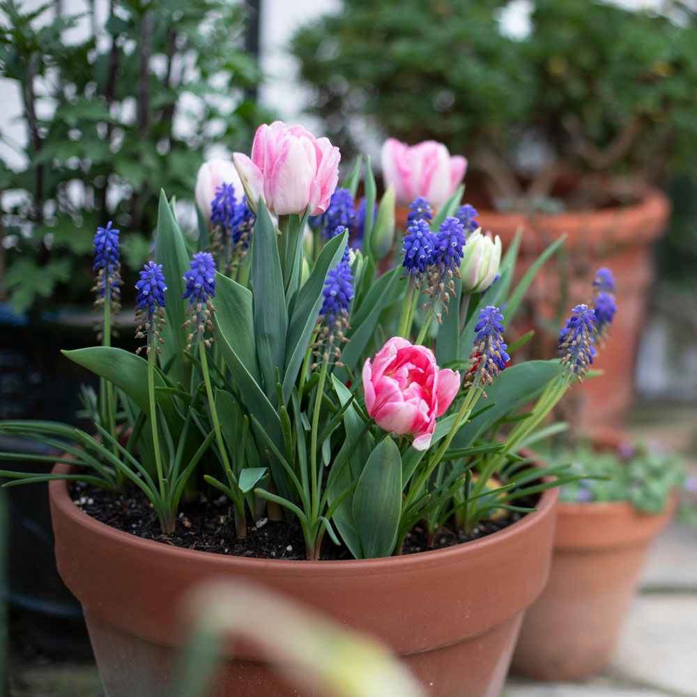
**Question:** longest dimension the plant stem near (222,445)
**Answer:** 0.132 m

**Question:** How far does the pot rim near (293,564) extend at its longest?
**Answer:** 0.318 m

